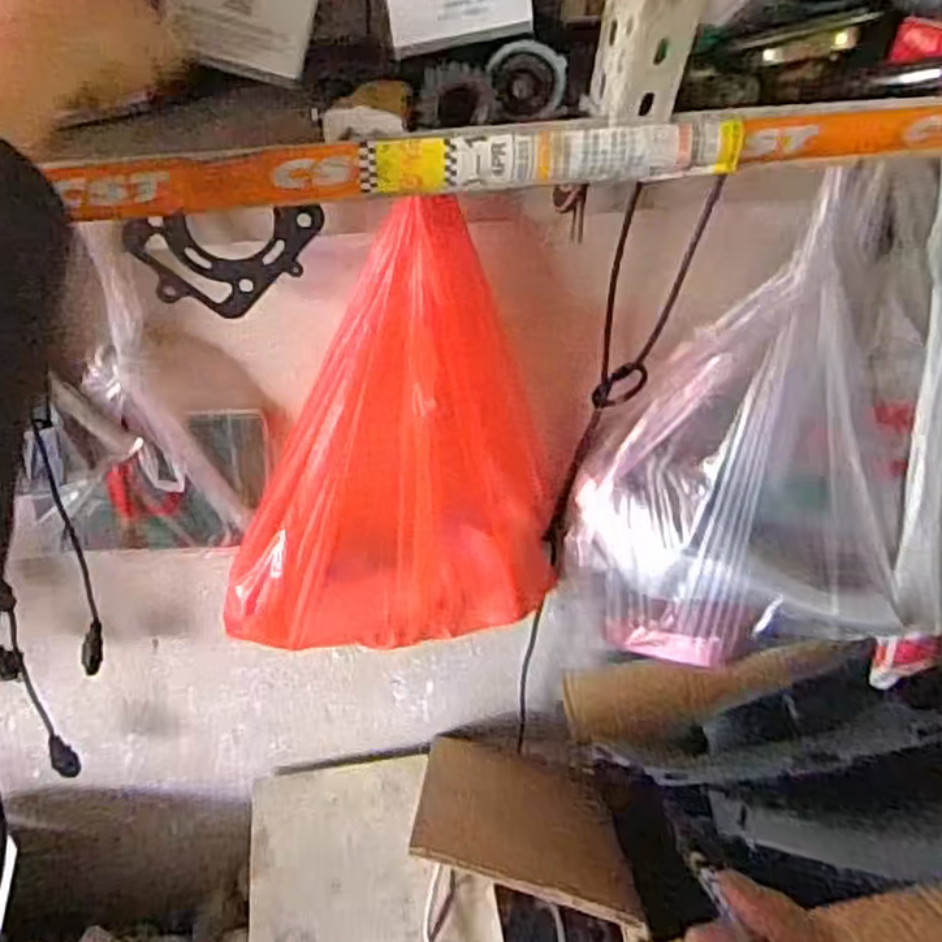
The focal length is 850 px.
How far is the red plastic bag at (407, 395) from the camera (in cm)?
70.7
